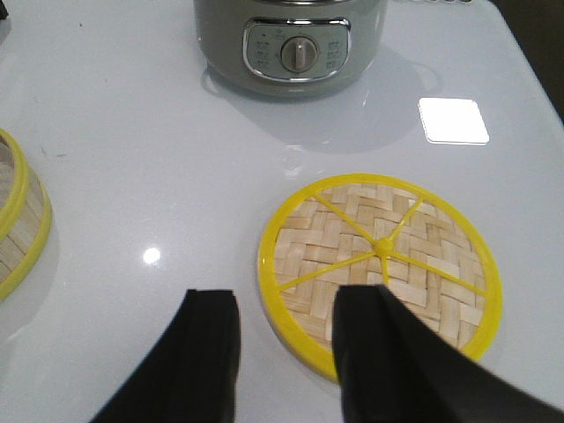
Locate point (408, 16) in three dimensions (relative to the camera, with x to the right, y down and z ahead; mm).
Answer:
(205, -294, 696)

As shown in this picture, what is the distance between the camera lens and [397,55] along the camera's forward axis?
0.630 m

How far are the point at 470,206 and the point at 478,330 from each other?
5.99 inches

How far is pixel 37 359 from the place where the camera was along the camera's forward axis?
35.5 centimetres

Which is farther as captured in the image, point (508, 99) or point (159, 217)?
point (508, 99)

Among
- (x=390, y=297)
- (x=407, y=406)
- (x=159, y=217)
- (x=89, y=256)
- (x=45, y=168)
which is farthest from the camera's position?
(x=45, y=168)

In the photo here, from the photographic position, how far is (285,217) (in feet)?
1.398

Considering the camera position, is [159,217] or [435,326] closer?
[435,326]

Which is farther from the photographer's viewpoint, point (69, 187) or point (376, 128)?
point (376, 128)

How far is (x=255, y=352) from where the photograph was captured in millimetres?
366

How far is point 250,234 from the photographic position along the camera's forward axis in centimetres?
43.7

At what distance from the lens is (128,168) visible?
48.1 centimetres

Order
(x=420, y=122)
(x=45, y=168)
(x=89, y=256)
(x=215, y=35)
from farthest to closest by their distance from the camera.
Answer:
(x=420, y=122)
(x=215, y=35)
(x=45, y=168)
(x=89, y=256)

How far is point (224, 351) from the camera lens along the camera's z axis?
8.3 centimetres

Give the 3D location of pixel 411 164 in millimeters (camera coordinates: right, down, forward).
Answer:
(154, -43, 505)

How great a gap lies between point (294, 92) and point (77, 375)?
0.372m

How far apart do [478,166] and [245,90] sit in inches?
11.86

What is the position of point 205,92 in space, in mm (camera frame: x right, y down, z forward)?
(-96, -142, 565)

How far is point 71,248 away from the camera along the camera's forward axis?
41.8 cm

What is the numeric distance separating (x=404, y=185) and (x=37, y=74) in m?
0.484

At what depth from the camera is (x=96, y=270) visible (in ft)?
1.329

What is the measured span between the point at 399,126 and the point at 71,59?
1.461ft

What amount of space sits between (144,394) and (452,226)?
15.76 inches
